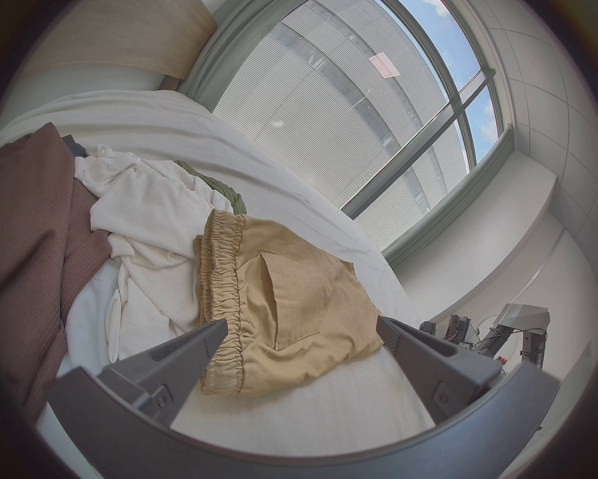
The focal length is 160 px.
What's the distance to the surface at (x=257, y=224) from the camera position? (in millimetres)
173
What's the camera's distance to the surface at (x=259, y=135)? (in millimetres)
992
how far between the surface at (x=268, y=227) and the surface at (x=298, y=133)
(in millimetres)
1117
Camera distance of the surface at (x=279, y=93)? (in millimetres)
837
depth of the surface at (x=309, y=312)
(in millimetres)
225
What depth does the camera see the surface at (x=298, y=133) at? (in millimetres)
1023
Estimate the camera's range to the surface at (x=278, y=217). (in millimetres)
411
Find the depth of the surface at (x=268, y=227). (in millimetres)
194
